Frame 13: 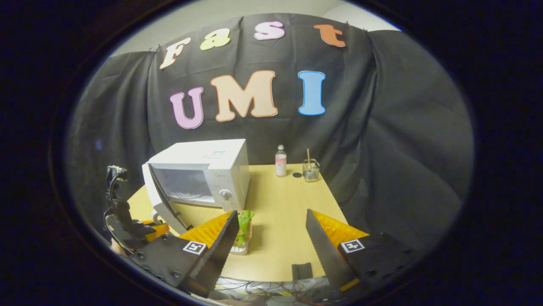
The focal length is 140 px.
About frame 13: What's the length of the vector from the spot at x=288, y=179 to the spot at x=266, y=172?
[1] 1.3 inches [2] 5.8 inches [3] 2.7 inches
2
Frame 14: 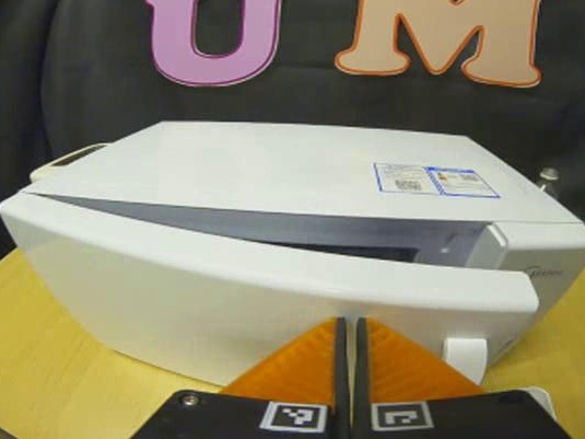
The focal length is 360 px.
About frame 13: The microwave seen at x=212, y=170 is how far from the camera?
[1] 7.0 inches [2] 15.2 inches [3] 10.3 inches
2
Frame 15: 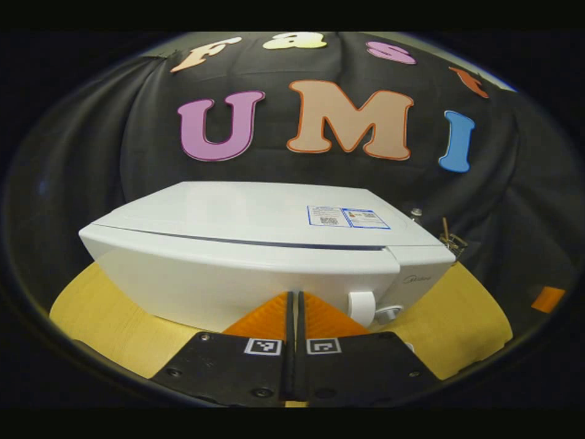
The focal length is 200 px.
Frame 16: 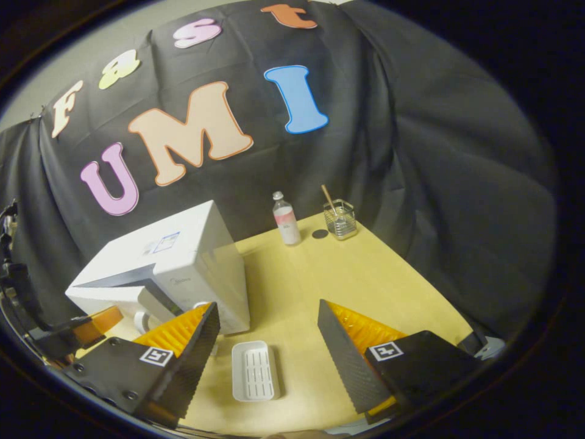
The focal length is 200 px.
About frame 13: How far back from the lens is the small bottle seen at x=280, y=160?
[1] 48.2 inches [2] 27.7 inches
2
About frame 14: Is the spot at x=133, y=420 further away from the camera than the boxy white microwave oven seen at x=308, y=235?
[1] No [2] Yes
2
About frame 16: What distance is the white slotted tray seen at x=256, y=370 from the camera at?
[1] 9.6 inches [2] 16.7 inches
1
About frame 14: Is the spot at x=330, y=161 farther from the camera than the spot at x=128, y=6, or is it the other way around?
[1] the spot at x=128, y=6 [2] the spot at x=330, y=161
1
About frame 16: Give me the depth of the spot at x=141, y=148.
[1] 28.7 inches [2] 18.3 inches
2
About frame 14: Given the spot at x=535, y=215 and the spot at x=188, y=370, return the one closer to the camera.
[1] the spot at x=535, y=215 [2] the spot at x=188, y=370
1
